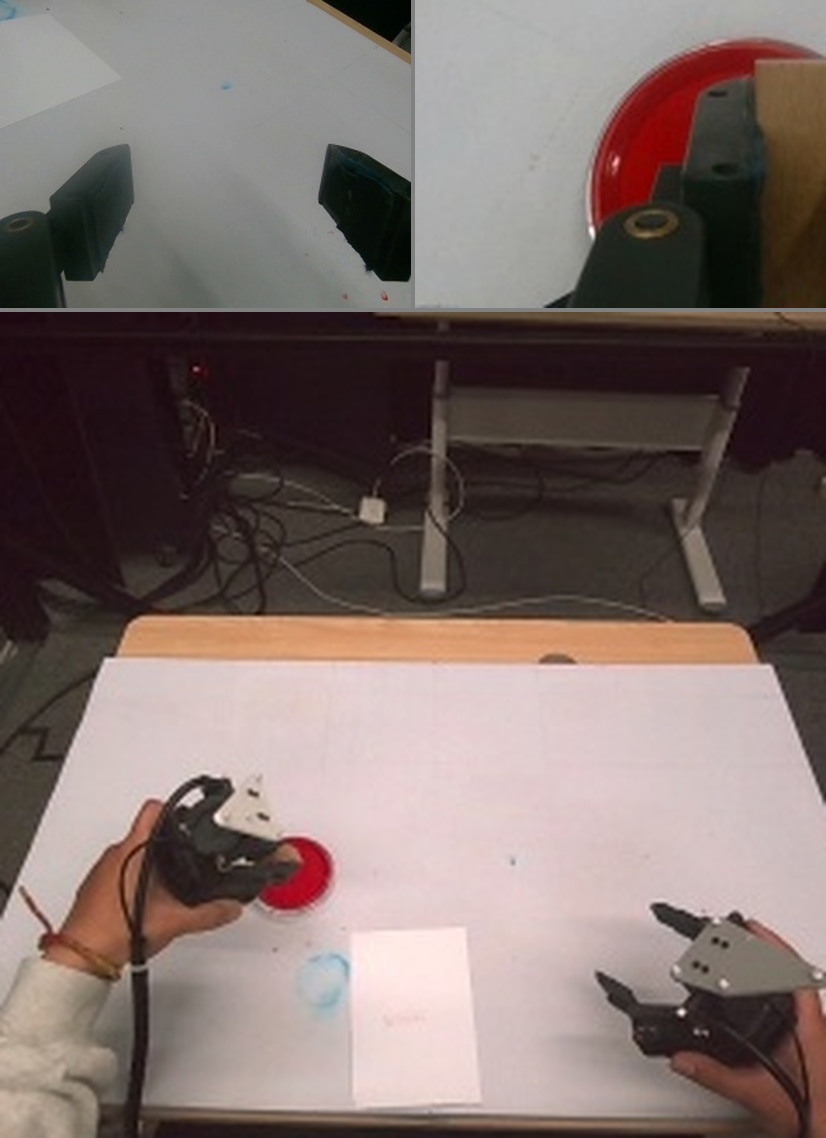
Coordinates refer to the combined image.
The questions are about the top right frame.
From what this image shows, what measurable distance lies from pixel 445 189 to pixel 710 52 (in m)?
0.089

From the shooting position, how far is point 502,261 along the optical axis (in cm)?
18.5

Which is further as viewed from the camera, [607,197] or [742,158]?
[607,197]

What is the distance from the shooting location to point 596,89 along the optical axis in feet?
0.617

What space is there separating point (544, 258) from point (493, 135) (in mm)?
41

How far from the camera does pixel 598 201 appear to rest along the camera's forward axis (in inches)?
6.39

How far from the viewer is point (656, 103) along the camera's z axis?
0.166 m

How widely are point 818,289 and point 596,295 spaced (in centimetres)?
4.5

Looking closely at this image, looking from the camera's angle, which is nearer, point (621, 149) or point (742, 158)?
point (742, 158)

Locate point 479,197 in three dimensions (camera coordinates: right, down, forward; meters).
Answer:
(-0.039, 0.013, 0.192)

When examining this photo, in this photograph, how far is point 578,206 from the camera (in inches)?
7.12

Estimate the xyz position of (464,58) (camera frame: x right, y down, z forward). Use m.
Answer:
(-0.046, -0.029, 0.206)

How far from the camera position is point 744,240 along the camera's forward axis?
0.256 feet

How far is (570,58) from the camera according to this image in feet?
0.636

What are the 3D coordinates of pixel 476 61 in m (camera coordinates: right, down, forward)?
(-0.042, -0.028, 0.205)

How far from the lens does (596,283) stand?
0.068 meters

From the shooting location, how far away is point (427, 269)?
0.192 meters

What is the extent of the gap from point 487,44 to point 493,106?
2.1 centimetres

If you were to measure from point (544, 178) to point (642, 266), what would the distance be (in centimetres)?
12.0
